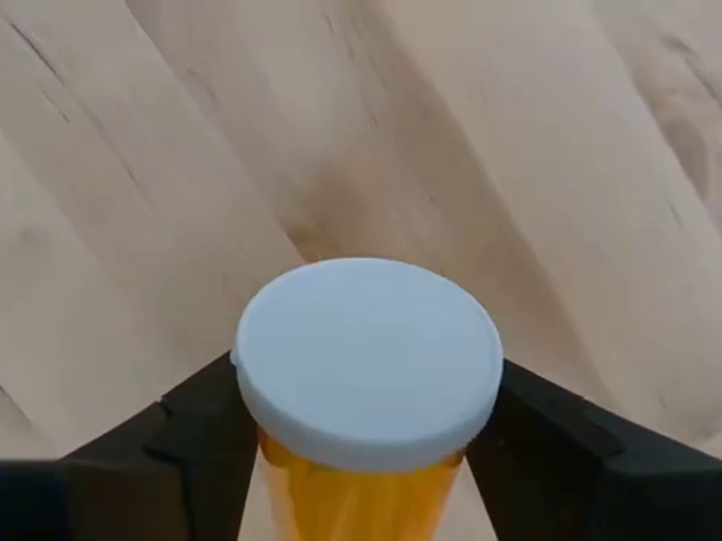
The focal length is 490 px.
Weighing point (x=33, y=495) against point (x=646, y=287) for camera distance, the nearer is point (x=33, y=495).
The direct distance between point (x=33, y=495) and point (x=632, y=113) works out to 6 inches.
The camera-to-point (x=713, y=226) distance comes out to 5 inches.
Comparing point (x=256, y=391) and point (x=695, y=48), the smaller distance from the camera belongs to point (x=256, y=391).
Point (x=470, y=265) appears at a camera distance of 5 inches.
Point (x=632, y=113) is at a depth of 5 inches.
